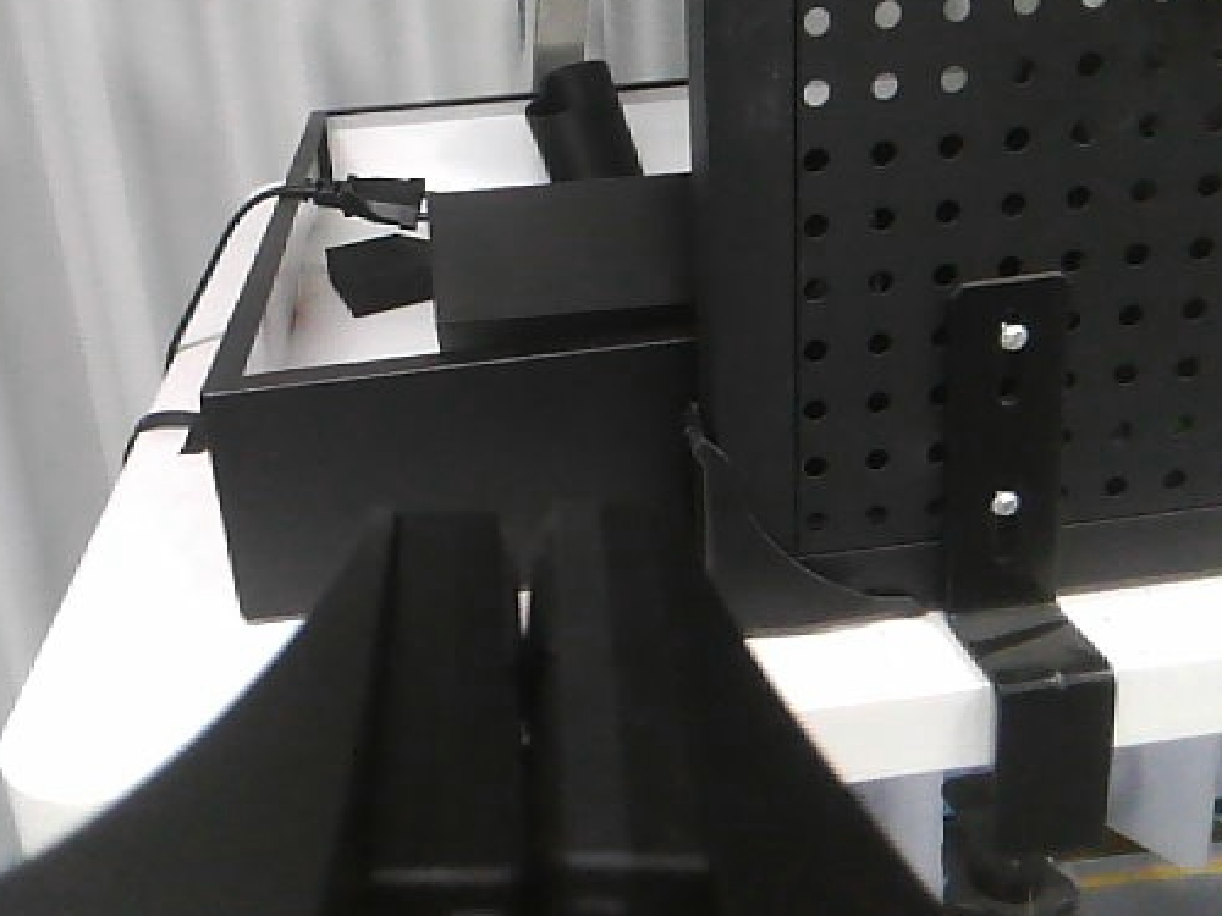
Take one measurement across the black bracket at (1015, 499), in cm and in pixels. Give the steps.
Actual size ~ 14.7 cm
Edges: (993, 281), (1051, 852)
Size in pixels = sqrt((1051 - 993)**2 + (852 - 281)**2) = 574 px
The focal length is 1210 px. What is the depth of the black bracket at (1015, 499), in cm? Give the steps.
Distance = focal length * actual size / size in pixels = 1210 * 14.7 / 574 = 31.0 cm
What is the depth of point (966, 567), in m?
0.317
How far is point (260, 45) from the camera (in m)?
0.976
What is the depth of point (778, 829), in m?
0.069
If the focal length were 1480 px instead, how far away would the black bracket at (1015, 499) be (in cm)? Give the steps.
Distance = focal length * actual size / size in pixels = 1480 * 14.7 / 574 = 37.9 cm
